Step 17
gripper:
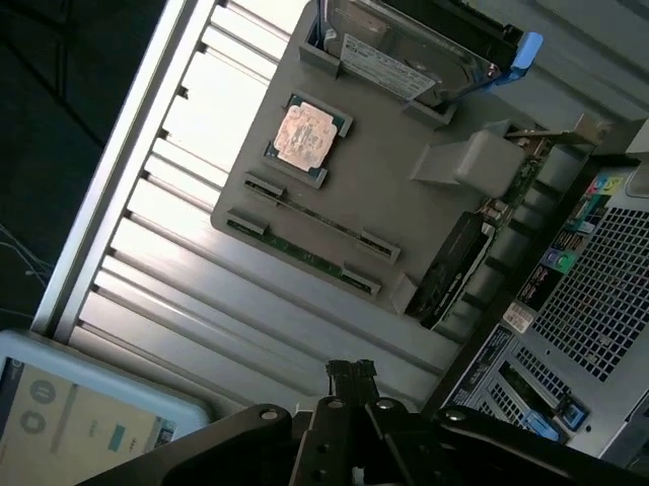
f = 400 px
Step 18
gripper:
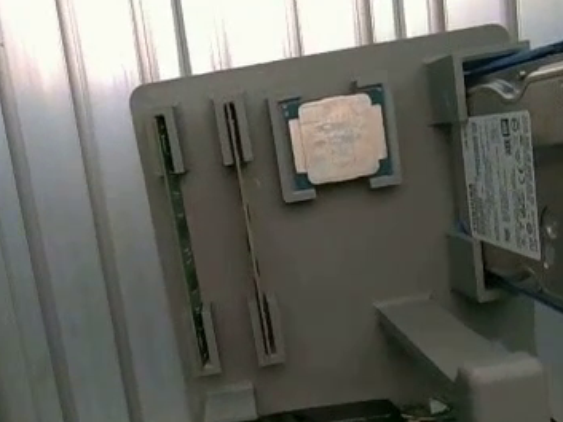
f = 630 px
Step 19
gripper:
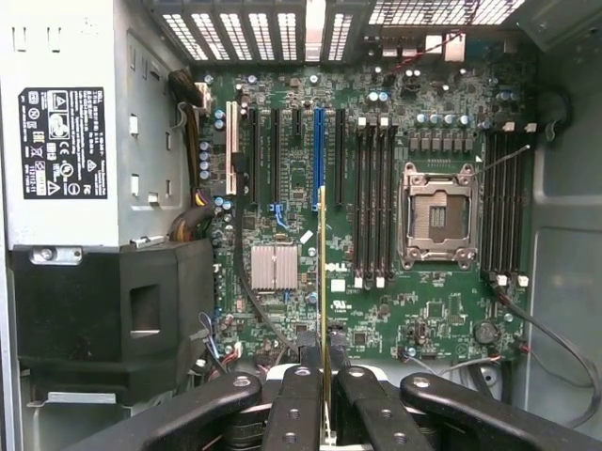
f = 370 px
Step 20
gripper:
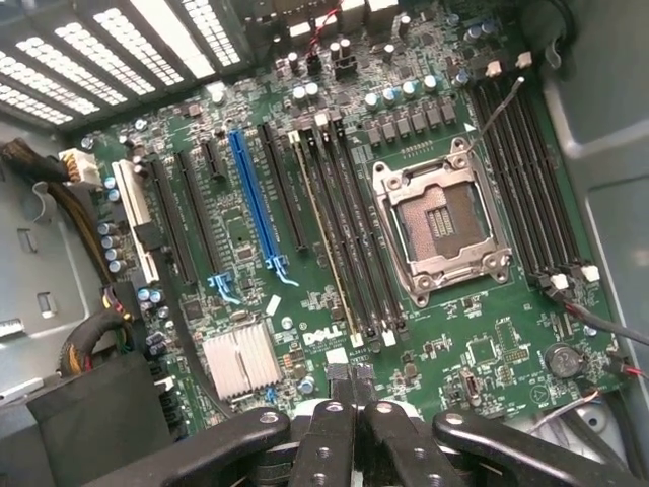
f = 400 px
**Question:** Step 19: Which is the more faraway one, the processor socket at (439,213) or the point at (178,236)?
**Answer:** My answer is the processor socket at (439,213).

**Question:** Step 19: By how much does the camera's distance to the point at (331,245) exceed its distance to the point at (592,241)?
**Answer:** 7.9 centimeters.

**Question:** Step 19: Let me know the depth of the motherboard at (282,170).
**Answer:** Depth: 36.0 centimeters.

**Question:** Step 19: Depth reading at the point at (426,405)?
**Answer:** About 9.5 centimeters from the camera.

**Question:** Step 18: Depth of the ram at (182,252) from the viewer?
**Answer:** Roughly 32.8 centimeters from the viewpoint.

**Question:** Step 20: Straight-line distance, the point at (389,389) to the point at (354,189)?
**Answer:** Around 14.1 centimeters.

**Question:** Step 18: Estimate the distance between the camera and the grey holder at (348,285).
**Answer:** I'd estimate 35.8 centimeters.

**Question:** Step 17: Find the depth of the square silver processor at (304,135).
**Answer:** It's 32.4 centimeters away.

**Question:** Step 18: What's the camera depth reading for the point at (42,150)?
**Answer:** The camera is 34.7 centimeters from the point at (42,150).

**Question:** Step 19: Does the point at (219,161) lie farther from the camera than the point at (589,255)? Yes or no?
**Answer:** yes

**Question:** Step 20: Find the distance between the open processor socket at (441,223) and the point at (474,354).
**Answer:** Just about 9.3 centimeters.

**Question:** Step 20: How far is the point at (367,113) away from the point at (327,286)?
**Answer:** 12.3 centimeters

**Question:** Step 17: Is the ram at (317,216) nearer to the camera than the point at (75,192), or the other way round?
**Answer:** That would be the ram at (317,216).

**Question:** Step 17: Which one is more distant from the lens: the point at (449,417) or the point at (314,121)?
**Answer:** Probably the point at (314,121).

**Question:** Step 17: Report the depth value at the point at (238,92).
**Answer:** I'd say 34.0 centimeters.

